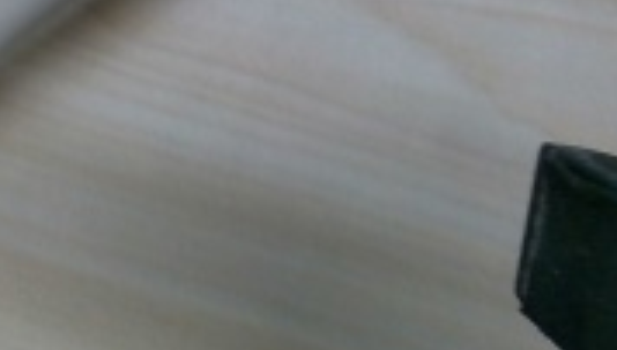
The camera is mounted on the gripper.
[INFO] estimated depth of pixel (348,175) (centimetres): 15
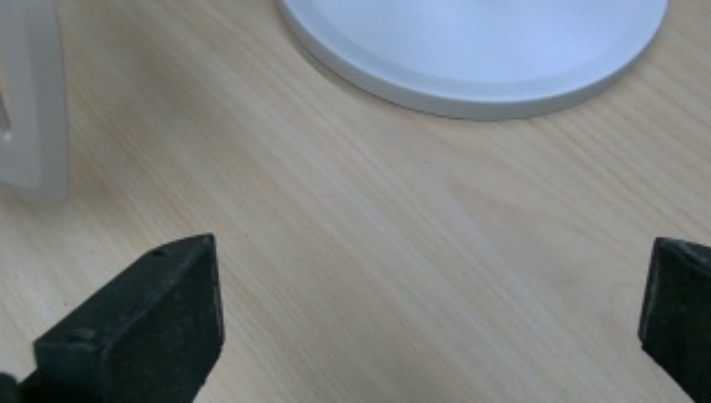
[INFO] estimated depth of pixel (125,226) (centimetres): 21
